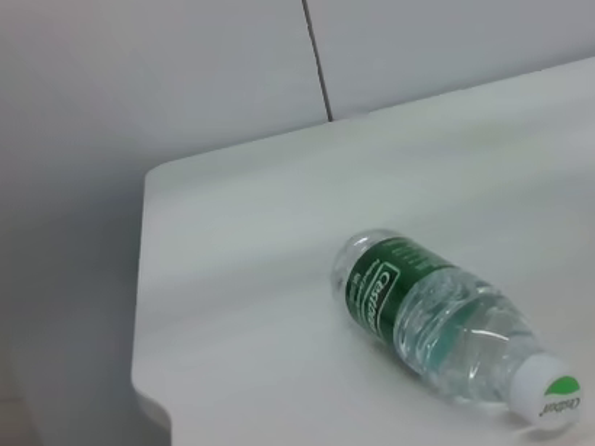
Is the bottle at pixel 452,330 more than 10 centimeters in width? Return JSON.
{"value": false}
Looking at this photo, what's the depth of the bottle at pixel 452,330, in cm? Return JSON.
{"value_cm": 44.2}
